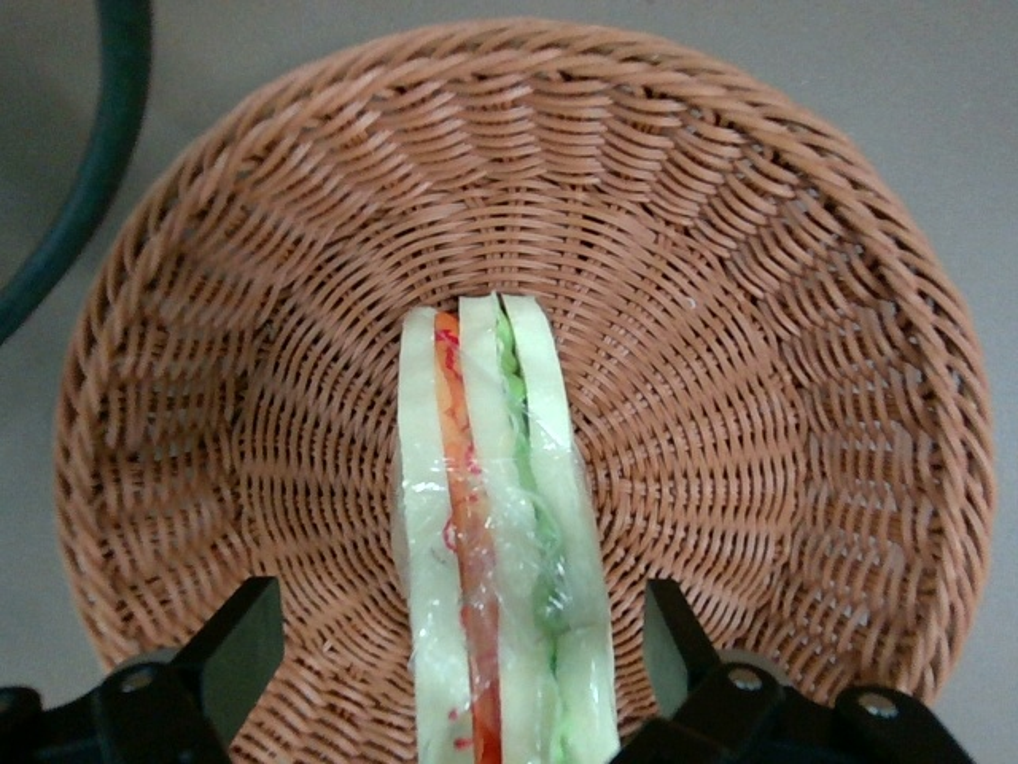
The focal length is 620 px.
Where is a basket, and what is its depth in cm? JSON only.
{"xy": [762, 303], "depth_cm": 22.0}
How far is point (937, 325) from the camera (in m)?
0.177
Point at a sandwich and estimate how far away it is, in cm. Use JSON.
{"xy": [497, 556], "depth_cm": 15.6}
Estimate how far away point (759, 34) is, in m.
0.219
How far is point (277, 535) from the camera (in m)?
0.239
